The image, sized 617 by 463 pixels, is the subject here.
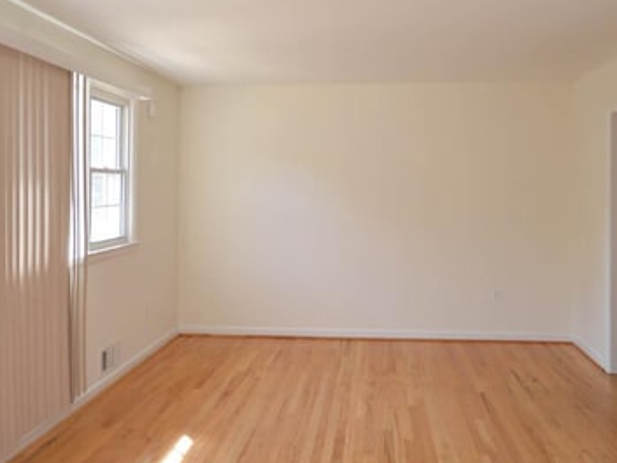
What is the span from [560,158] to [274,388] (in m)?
3.45

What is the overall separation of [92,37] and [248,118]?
73.0 inches

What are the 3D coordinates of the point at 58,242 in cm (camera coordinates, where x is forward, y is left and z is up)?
(311, 155, -5)

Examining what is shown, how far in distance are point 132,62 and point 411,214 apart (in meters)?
2.92

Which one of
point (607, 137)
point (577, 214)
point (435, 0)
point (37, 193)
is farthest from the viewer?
point (577, 214)

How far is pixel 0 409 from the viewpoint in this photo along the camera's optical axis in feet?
8.81

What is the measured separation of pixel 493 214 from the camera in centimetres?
470

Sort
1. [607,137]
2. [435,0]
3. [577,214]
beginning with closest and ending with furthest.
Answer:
[435,0]
[607,137]
[577,214]

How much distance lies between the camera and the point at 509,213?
4.67 meters

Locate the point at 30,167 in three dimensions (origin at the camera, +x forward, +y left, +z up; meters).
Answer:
(2.82, 1.58, 0.38)

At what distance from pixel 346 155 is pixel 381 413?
2.50m

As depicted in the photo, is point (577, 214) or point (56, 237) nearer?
point (56, 237)

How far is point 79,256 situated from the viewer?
10.9 feet

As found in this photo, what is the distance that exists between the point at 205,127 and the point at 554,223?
369 centimetres

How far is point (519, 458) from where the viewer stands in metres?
2.74

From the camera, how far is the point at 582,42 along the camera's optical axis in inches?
124

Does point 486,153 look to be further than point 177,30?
Yes

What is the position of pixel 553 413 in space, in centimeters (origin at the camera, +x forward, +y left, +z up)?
(326, -167, -122)

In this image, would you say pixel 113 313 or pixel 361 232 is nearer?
pixel 113 313

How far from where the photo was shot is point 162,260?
186 inches

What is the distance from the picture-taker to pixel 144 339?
4.45 metres

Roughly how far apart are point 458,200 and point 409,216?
520mm

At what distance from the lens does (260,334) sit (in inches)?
200
